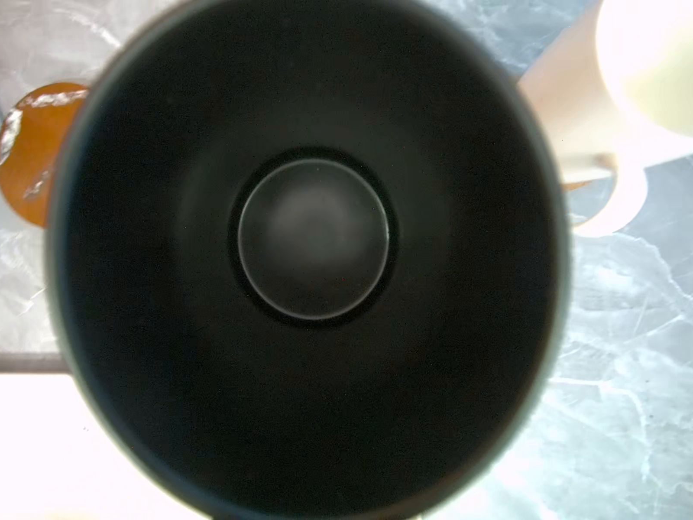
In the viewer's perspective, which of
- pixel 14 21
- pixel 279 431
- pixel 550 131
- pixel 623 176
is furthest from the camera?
pixel 14 21

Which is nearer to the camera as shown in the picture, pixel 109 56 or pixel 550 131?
pixel 550 131

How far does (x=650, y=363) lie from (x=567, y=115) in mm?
204

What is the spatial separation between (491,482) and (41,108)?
439 millimetres

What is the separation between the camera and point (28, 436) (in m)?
0.201

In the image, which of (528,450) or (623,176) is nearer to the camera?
(623,176)

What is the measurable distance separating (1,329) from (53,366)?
5.2 centimetres

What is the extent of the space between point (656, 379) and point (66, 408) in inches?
17.75

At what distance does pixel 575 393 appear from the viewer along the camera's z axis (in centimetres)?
24.3

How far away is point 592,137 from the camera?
0.153 m

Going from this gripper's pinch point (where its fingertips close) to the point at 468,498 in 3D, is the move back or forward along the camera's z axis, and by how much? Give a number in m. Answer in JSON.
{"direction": "forward", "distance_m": 0.138}

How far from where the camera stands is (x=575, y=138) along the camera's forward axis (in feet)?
0.522

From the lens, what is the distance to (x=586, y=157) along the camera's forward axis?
0.164m

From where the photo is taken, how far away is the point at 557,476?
0.240 m

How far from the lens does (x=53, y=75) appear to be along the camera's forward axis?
0.213 m

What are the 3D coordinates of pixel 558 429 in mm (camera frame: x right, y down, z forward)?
(157, 118, 241)

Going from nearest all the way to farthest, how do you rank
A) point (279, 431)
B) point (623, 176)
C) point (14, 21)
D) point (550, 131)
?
point (279, 431)
point (623, 176)
point (550, 131)
point (14, 21)

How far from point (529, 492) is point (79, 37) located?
0.492 metres

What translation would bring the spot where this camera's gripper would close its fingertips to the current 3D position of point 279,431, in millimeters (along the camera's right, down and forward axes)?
(-5, -12, -29)

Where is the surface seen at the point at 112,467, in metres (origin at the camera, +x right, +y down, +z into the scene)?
(-0.181, 0.149, 0.207)

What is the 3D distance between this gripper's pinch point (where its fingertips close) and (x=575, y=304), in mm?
238

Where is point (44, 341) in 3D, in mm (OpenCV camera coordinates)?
(-242, 61, 207)

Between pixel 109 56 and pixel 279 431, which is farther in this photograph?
pixel 109 56

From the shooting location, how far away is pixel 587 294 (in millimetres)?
247

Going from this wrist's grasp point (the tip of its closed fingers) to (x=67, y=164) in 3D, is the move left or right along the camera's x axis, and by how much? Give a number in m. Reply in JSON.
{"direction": "left", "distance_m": 0.032}

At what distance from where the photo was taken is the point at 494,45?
247 millimetres

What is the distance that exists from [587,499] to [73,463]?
38.9 cm
